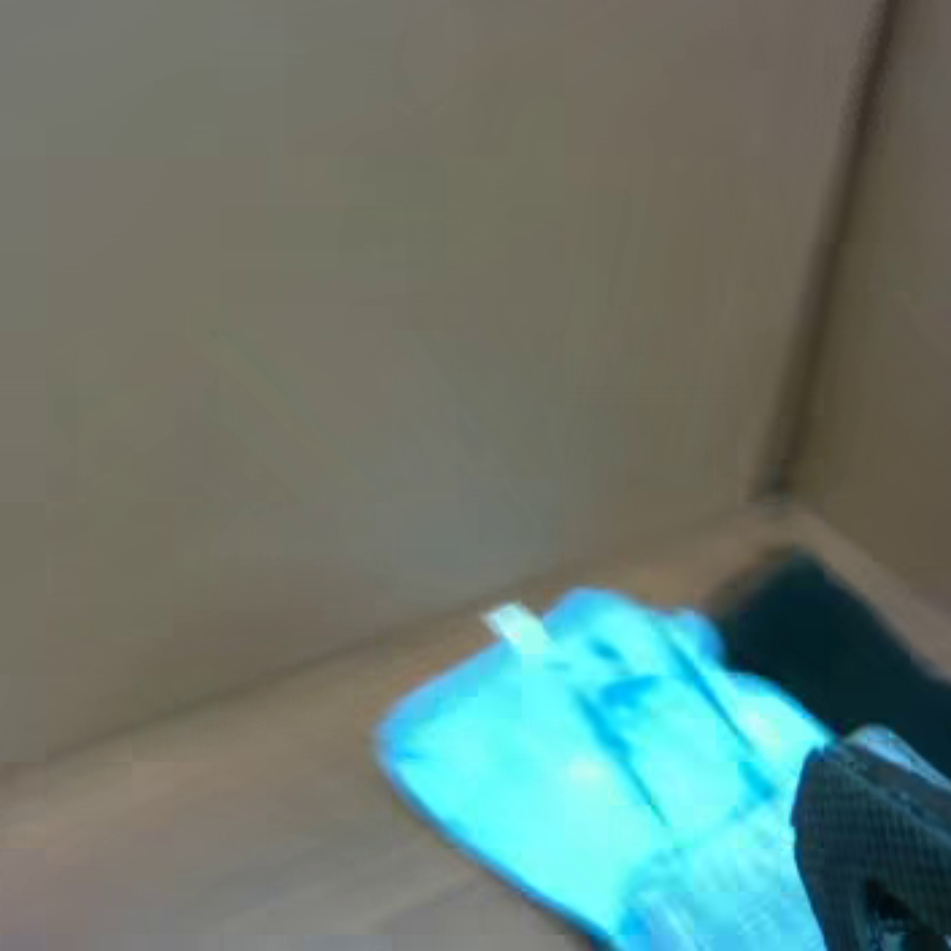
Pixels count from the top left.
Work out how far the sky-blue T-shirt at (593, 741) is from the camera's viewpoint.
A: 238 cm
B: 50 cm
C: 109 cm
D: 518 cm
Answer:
B
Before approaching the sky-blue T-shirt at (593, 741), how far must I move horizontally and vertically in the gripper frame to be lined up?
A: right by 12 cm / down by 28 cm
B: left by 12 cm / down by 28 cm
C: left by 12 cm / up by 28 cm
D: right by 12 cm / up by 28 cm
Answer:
A
